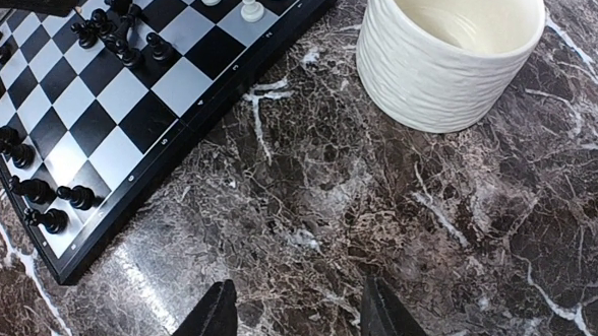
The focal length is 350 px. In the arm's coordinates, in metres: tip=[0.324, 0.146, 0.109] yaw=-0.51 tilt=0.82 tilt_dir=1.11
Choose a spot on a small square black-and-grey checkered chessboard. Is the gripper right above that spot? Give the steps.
Small square black-and-grey checkered chessboard: pixel (109, 128)
Spot straight below the gripper: (308, 276)
Gap right in the image ≈ -0.132 m
Gap up in the image ≈ 0.088 m
Image right, in the arm's axes = (cos(yaw), sin(yaw)) = (cos(-0.51), sin(-0.51)) = (0.873, -0.488)
Image up, in the arm's axes = (-sin(yaw), cos(yaw)) = (0.488, 0.873)
Move = gap right × image right + gap up × image up = -0.132 × (0.873, -0.488) + 0.088 × (0.488, 0.873) = (-0.072, 0.141) m
Target = tip + move = (0.324, 0.146) + (-0.072, 0.141) = (0.252, 0.287) m
Length of the move = √((-0.072)² + 0.141²) = 0.158 m
Lined up (within 0.02 m)? 0.158 ≥ 0.02, so no
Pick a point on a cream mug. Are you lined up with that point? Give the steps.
Cream mug: pixel (453, 24)
Spot straight below the gripper: (308, 276)
Gap right in the image ≈ 0.097 m
Gap up in the image ≈ 0.148 m
Image right, in the arm's axes = (cos(yaw), sin(yaw)) = (cos(-0.51), sin(-0.51)) = (0.873, -0.488)
Image up, in the arm's axes = (-sin(yaw), cos(yaw)) = (0.488, 0.873)
Move = gap right × image right + gap up × image up = 0.097 × (0.873, -0.488) + 0.148 × (0.488, 0.873) = (0.157, 0.082) m
Target = tip + move = (0.324, 0.146) + (0.157, 0.082) = (0.481, 0.228) m
Length of the move = √(0.157² + 0.082²) = 0.177 m
Lined up (within 0.02 m)? 0.177 ≥ 0.02, so no
